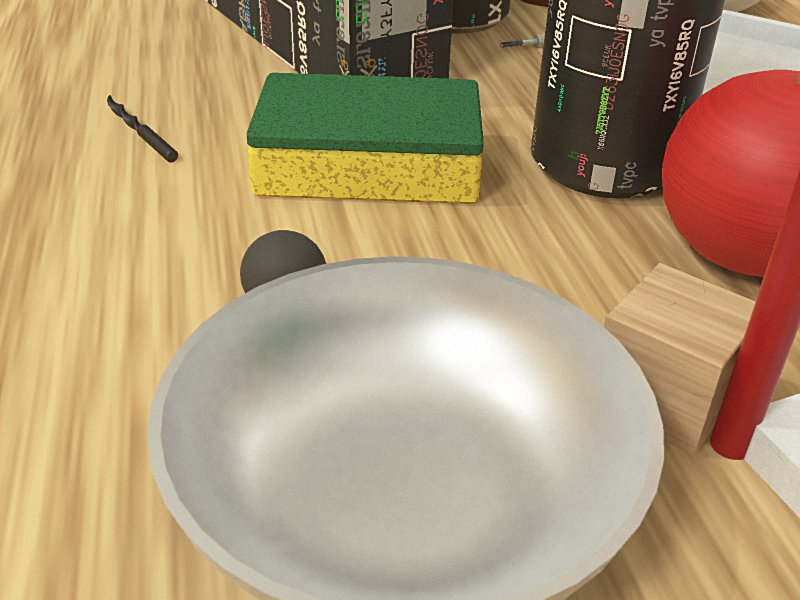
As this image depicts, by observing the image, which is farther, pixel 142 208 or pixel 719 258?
pixel 142 208

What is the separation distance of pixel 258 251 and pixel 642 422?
127mm

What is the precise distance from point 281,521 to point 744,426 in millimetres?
124

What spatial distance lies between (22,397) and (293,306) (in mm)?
83

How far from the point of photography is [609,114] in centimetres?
33.1

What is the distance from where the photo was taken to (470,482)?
0.234 meters

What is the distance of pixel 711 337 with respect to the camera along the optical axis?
0.237 m

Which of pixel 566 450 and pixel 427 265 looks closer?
pixel 566 450

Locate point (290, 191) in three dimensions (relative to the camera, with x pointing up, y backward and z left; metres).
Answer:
(0.042, -0.349, 0.043)

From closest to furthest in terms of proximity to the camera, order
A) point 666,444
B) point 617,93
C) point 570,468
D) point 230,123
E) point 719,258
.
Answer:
point 570,468 < point 666,444 < point 719,258 < point 617,93 < point 230,123

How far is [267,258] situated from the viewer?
0.904 feet

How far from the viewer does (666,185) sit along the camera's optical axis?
0.309 metres

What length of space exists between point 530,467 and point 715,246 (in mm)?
111

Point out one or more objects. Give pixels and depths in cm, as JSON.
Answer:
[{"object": "sponge", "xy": [366, 138], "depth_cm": 33.5}]

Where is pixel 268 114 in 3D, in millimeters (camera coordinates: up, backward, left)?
(72, -348, 51)

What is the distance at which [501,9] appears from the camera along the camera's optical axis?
496 mm

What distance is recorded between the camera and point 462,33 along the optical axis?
0.496 m

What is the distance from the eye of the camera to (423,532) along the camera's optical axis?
0.220 meters
